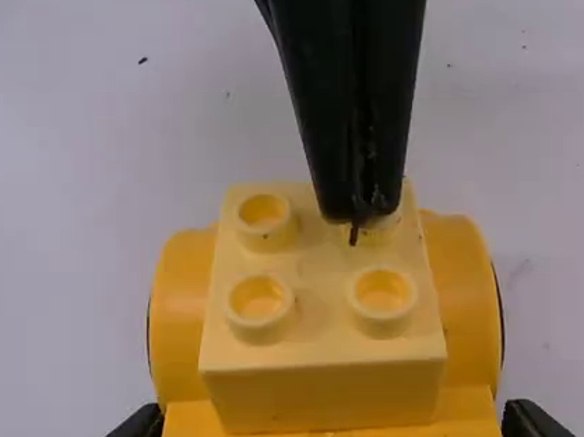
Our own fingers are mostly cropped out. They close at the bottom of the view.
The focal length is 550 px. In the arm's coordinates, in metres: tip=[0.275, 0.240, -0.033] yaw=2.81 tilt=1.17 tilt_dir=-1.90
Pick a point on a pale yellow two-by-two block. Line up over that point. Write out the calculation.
Pale yellow two-by-two block: at (322, 380)
Where the gripper would land: (345, 434)
Offset right in the picture ≈ -0.003 m
Offset up in the picture ≈ -0.001 m
Picture right, in the arm's axes = (cos(yaw), sin(yaw)) = (cos(2.81), sin(2.81)) = (-0.946, 0.326)
Picture up, in the arm's axes = (-sin(yaw), cos(yaw)) = (-0.326, -0.946)
Move = offset right × picture right + offset up × picture up = -0.003 × (-0.946, 0.326) + (-0.001) × (-0.326, -0.946) = (0.003, 0.000) m
Goal = tip + move = (0.275, 0.240) + (0.003, 0.000) = (0.278, 0.240) m
Length of the move = √(0.003² + 0.000²) = 0.003 m
Already lined up (within 0.02 m)? 0.003 < 0.02, so yes
